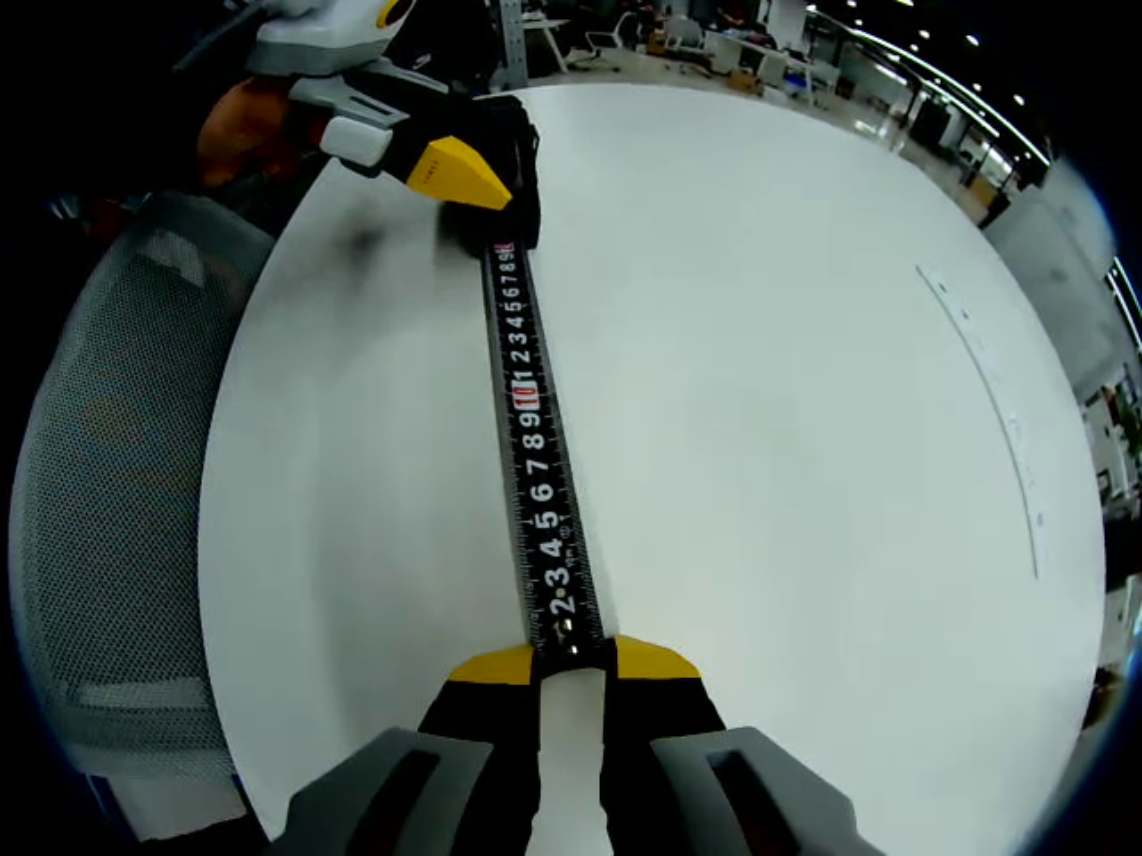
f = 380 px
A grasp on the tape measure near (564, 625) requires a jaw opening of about 21 millimeters.
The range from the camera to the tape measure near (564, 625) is 107 millimeters.
